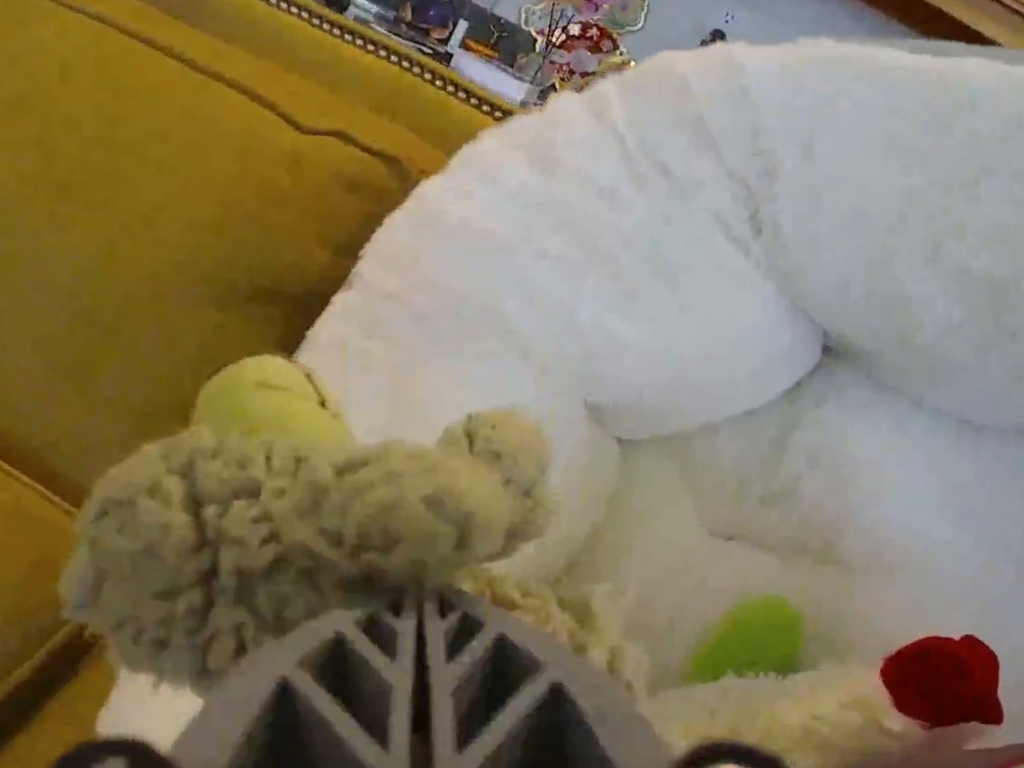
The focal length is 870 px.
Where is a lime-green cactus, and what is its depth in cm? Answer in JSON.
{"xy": [749, 631], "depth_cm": 34.1}
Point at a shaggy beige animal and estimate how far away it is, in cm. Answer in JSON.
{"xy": [279, 522], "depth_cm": 11.9}
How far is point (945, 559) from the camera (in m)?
0.339
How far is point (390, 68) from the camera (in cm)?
72.1
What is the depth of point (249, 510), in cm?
12.2
